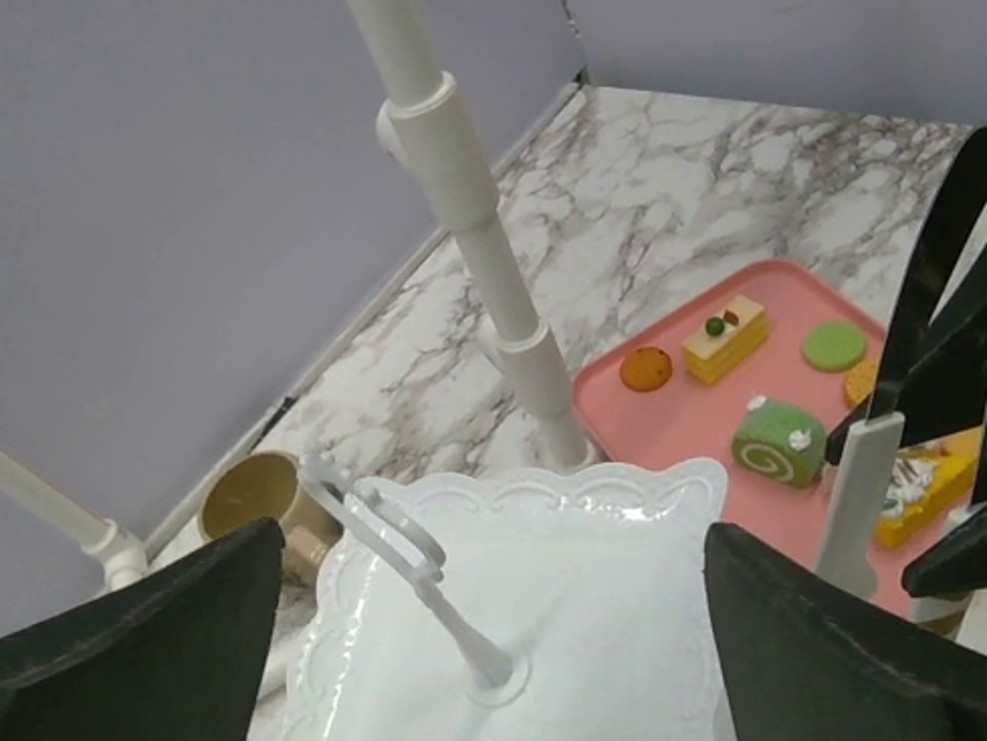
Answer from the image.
If you swept your gaze across the photo from one side edge to the other, which edge, left or right, should you start from to reach the pink tray near <671, 425> as late as possible?
Answer:
left
If objects are stored in an array ordered by image column, with index 0 at the left, which gets the last index: the green round near <836, 344> or the orange round near <648, 368>?
Answer:
the green round
With image x growing to the right, if the target is the orange round near <648, 368> and the gripper is at the green round near <836, 344>, is the error (target x minus gripper x) negative or positive?
Answer:
negative
Suppose a fan blew on the yellow cake slice near <715, 348> from the side that faces the centre of the picture. Which way would it get pushed, left or right?
Answer:
right
